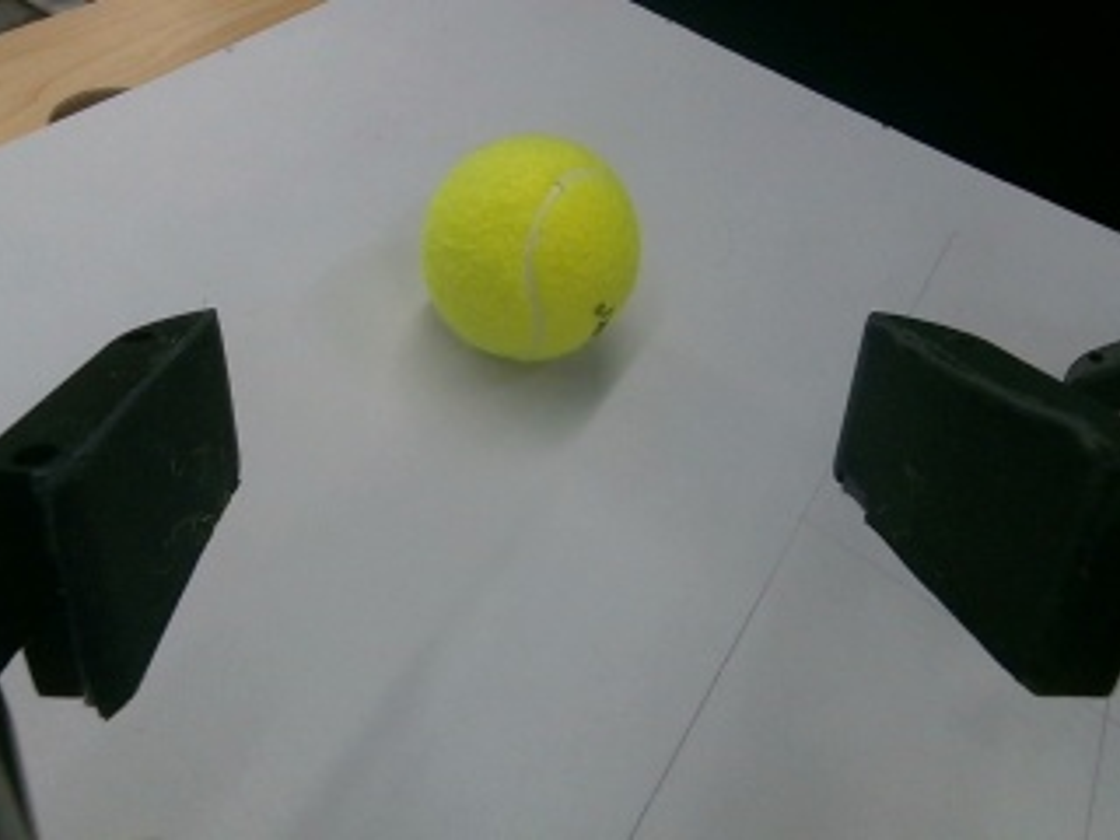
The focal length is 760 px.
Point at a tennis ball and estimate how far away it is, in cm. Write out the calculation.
Location: (530, 225)
Endpoints: (532, 138), (532, 358)
Size in pixels = 358 - 138 = 220 px
True size: about 6.2 cm
Depth = focal length * true size / size in pixels = 760 * 6.2 / 220 = 21.4 cm
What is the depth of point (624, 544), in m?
0.216
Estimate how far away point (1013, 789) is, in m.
0.191
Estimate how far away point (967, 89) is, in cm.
48.9
